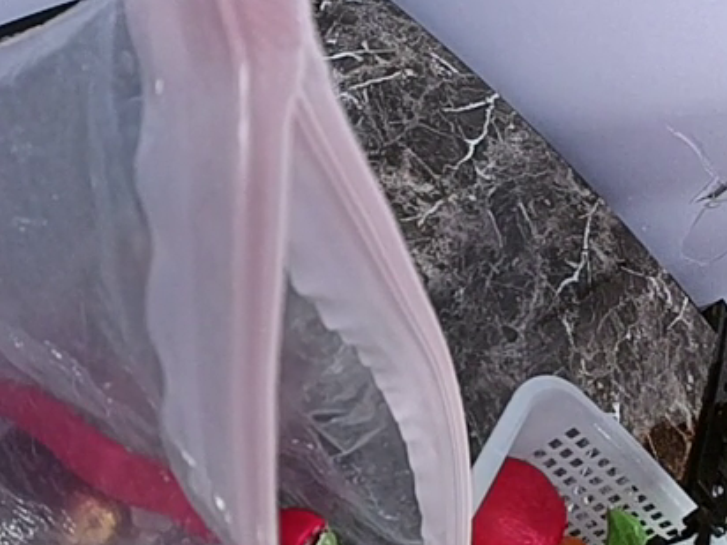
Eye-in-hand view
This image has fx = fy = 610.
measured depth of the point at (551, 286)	556 millimetres
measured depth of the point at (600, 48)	662 millimetres
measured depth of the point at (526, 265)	555 millimetres
